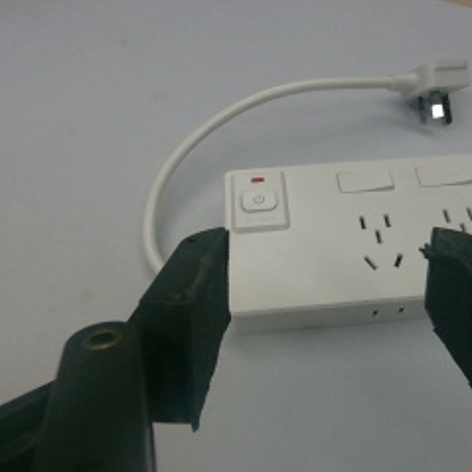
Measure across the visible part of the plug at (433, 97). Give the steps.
Physical size ≈ 3.4 cm
Edge pixels: (431, 64), (435, 119)
Size in the image = √((435 - 431)² + (119 - 64)²) = 55 px
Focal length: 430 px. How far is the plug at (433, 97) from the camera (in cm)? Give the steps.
Distance from the camera = focal length × physical size / size in the image = 430 × 3.4 / 55 = 26.6 cm
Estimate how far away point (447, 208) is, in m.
0.225
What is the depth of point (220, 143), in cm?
28.5
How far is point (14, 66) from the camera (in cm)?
32.9
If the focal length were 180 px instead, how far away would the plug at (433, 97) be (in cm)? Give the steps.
Distance from the camera = focal length × physical size / size in the image = 180 × 3.4 / 55 = 11.1 cm
